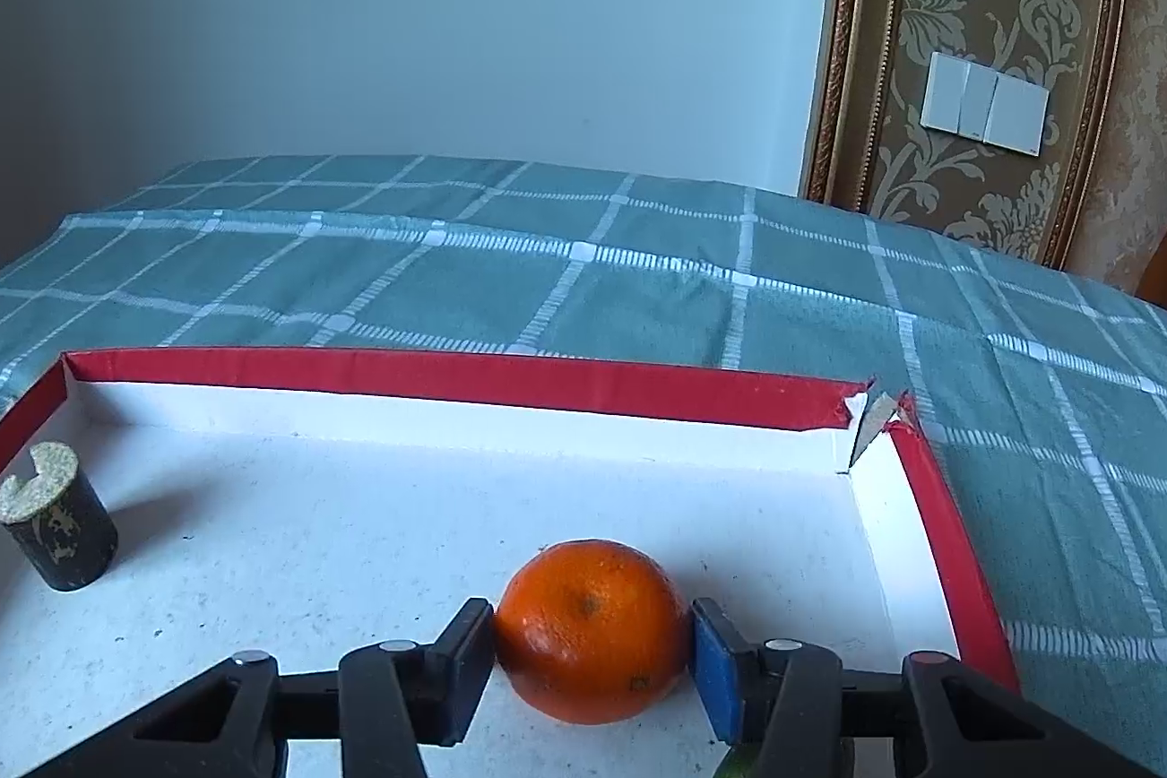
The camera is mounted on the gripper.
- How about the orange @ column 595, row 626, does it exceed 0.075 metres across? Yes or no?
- no
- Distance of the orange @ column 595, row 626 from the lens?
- 13 centimetres
